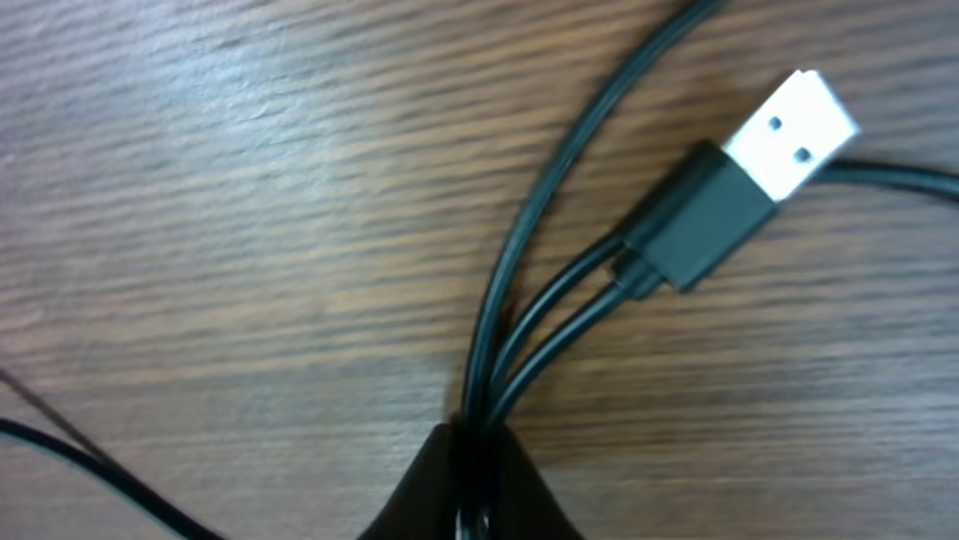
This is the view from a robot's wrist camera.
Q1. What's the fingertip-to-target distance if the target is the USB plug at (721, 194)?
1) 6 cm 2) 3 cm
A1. 1

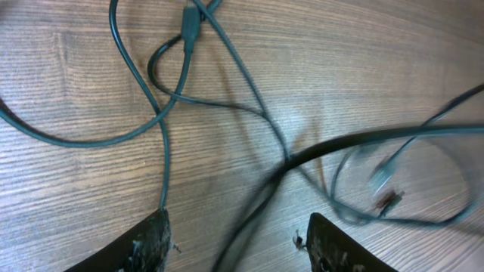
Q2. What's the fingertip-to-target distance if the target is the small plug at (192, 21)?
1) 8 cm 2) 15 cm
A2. 2

